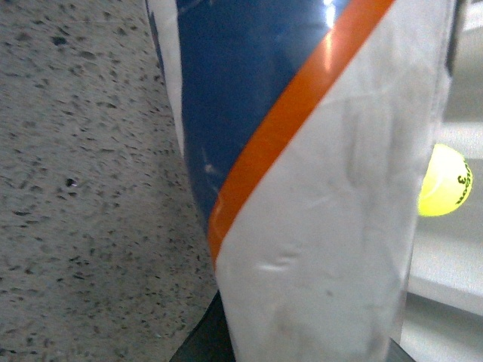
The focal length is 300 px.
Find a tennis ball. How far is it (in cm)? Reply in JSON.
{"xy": [448, 179], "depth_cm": 25.3}
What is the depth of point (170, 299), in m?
0.130
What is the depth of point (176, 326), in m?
0.134
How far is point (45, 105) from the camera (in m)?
0.091
